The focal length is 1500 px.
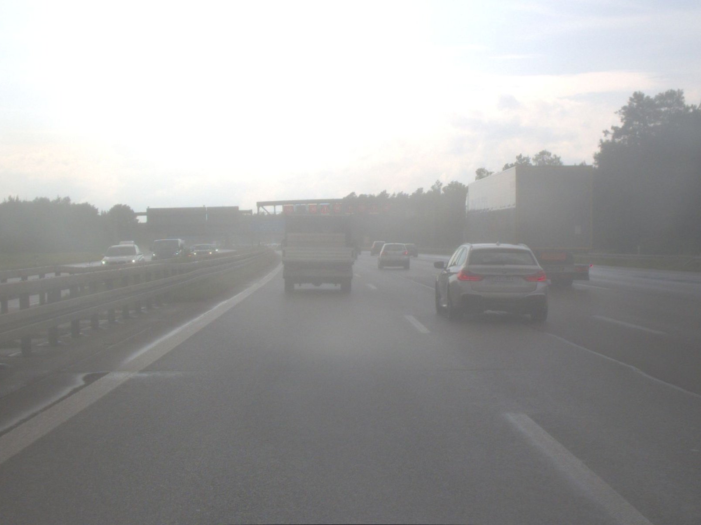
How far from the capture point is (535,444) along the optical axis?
11293mm

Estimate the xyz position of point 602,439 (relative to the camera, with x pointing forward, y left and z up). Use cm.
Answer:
(1154, -194, -135)

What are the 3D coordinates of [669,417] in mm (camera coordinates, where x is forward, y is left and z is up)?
(13451, -2856, -1377)

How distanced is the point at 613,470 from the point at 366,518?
8.01 feet

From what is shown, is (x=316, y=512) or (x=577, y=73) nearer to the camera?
(x=316, y=512)

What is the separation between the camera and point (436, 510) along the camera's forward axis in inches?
339

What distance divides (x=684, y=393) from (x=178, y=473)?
681 cm

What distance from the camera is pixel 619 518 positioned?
8257 mm

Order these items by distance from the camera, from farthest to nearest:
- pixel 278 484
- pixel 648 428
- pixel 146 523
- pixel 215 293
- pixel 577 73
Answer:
pixel 577 73
pixel 215 293
pixel 648 428
pixel 278 484
pixel 146 523

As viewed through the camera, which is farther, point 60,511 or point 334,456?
point 334,456

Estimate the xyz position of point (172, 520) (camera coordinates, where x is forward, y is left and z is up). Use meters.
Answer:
(8.30, 0.98, -1.42)

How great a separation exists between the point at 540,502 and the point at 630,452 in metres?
1.98

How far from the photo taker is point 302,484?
9.46m

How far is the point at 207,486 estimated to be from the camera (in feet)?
30.3

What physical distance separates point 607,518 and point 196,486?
8.56ft

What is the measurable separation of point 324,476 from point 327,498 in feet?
4.01

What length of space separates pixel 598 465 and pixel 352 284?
31.9 meters

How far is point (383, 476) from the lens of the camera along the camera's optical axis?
9.61m

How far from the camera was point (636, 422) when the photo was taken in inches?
493

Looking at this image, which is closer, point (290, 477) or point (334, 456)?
point (290, 477)

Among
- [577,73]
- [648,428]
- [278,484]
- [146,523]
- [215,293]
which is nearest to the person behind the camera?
[146,523]

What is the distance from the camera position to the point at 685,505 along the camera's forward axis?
28.7 ft

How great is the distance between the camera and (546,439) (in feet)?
37.4
